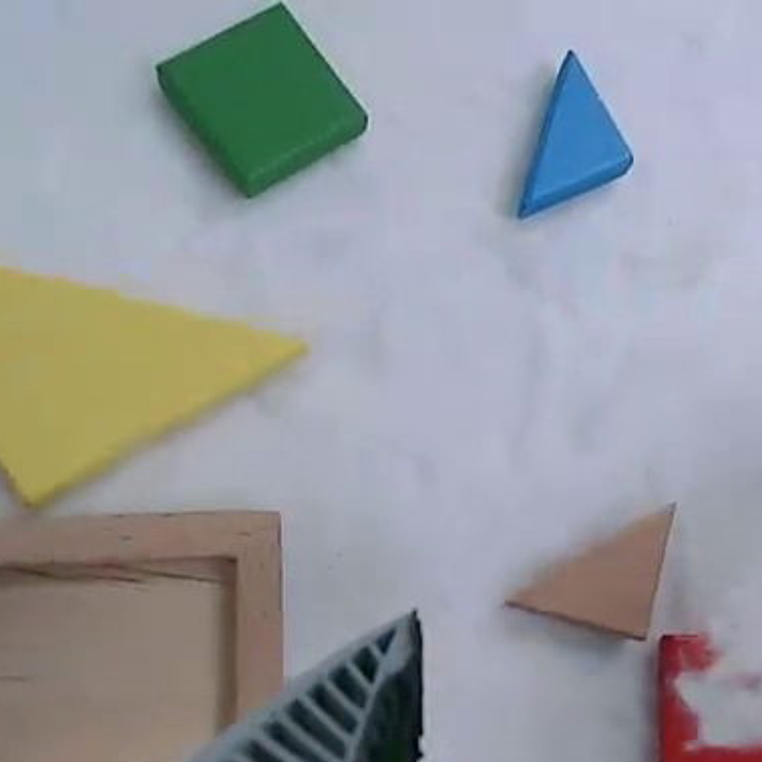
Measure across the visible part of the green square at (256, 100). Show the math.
True span: about 3.3 cm
Edge pixels: (198, 135), (324, 61)
Span in pixels = sqrt((324 - 198)^2 + (135 - 61)^2) = 146 px
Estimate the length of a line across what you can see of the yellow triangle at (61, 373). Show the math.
True span: about 4.6 cm
Edge pixels: (31, 504), (82, 286)
Span in pixels = sqrt((82 - 31)^2 + (504 - 286)^2) = 224 px
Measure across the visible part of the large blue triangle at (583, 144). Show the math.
True span: about 2.2 cm
Edge pixels: (541, 132), (632, 158)
Span in pixels = sqrt((632 - 541)^2 + (158 - 132)^2) = 95 px
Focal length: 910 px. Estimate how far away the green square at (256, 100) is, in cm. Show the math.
Depth = focal length * true span / span in pixels = 910 * 3.3 / 146 = 20.6 cm
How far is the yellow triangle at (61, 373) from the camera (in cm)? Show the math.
Depth = focal length * true span / span in pixels = 910 * 4.6 / 224 = 18.7 cm
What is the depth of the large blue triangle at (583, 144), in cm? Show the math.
Depth = focal length * true span / span in pixels = 910 * 2.2 / 95 = 21.1 cm
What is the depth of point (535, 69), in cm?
22.0
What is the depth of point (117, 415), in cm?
18.7
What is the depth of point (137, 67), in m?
0.202
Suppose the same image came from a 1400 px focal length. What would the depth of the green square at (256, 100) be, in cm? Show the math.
Depth = focal length * true span / span in pixels = 1400 * 3.3 / 146 = 31.6 cm
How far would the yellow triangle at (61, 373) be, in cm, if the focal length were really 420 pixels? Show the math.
Depth = focal length * true span / span in pixels = 420 * 4.6 / 224 = 8.6 cm
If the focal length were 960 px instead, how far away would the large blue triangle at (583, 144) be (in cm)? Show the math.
Depth = focal length * true span / span in pixels = 960 * 2.2 / 95 = 22.2 cm
